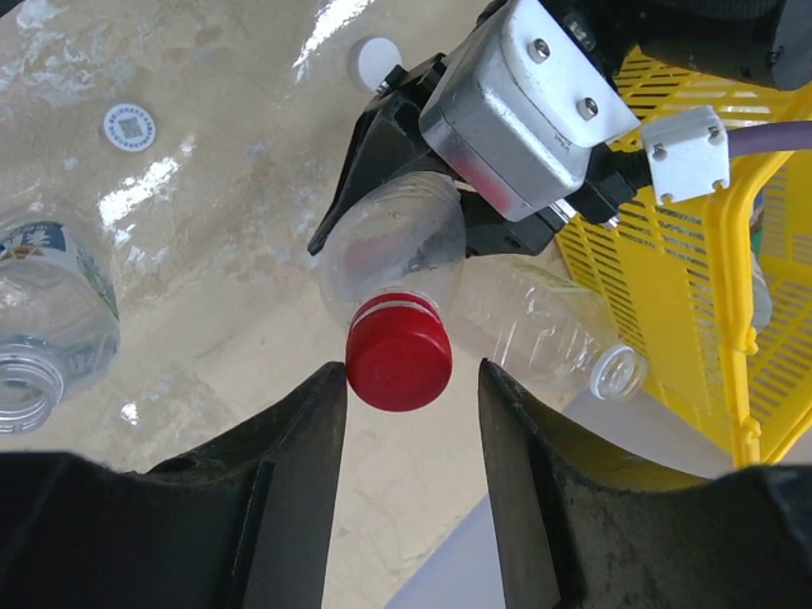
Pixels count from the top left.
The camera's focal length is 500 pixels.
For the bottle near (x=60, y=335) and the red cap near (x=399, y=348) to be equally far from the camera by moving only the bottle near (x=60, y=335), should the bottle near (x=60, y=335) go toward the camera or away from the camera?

Toward the camera.

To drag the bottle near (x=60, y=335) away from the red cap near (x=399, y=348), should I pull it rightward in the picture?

No.

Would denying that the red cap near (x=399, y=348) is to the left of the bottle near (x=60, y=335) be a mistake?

No.

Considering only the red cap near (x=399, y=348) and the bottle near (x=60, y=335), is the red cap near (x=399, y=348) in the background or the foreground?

The foreground.

